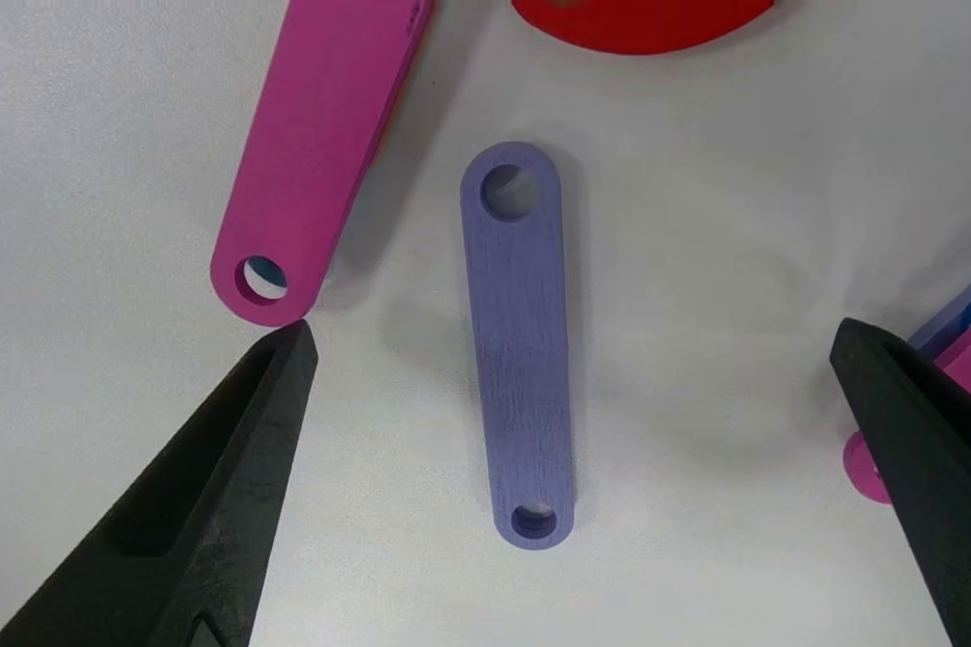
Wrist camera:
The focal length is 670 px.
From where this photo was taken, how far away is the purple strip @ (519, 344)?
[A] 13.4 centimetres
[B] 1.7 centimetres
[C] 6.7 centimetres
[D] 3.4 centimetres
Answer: [A] 13.4 centimetres
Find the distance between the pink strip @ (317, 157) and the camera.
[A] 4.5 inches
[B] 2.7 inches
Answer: [A] 4.5 inches
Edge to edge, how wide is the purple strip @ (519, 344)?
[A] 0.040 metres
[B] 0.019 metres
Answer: [B] 0.019 metres
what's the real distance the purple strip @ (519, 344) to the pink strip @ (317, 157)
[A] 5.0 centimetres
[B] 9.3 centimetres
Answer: [A] 5.0 centimetres
